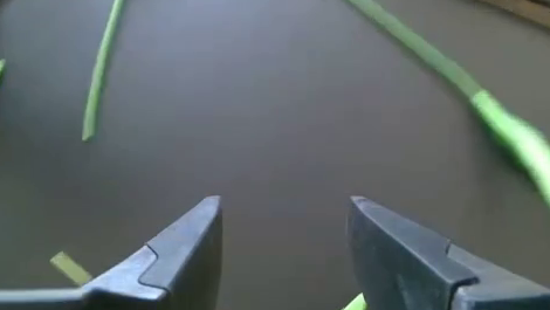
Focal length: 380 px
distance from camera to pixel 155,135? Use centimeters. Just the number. 34.9
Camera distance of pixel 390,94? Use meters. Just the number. 0.331
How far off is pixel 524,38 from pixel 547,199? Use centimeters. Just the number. 14.0
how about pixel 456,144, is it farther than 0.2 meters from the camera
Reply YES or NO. YES
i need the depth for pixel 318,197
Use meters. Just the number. 0.310
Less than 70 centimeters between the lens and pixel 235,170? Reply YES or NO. YES
